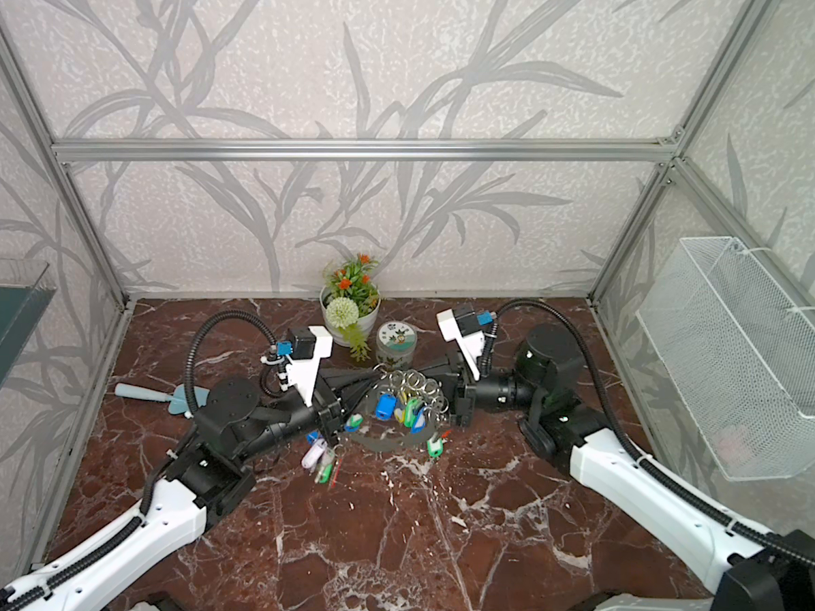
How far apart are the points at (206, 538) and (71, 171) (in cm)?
75.9
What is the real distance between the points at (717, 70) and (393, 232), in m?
0.638
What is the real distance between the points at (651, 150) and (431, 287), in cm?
53.4
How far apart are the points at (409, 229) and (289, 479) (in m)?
0.608
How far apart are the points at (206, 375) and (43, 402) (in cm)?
31.2
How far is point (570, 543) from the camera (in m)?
0.865
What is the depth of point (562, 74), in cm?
89.1
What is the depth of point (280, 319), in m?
1.205
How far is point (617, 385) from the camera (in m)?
1.077
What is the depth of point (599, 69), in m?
0.884
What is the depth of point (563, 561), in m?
0.840
